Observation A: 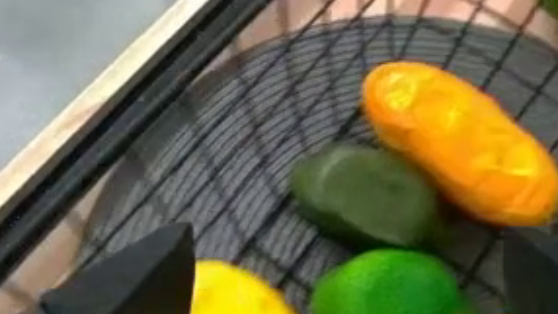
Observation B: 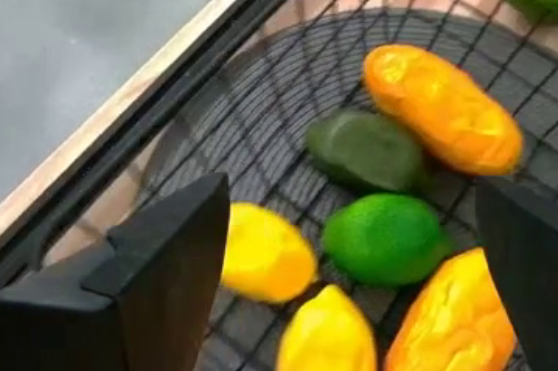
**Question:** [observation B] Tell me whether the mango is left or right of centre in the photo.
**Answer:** right

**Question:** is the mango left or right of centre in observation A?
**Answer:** right

